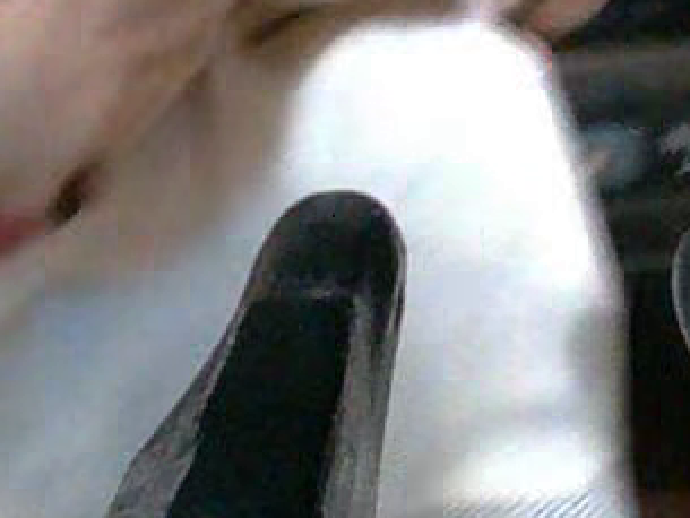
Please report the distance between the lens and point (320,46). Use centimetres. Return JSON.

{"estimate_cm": 17.3}

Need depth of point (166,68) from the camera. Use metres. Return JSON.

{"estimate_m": 0.153}

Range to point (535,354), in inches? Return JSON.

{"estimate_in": 6.9}

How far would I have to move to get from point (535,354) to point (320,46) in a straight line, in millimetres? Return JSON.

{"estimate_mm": 71}

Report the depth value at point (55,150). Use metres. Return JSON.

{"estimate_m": 0.152}

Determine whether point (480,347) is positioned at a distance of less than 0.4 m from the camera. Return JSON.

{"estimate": true}

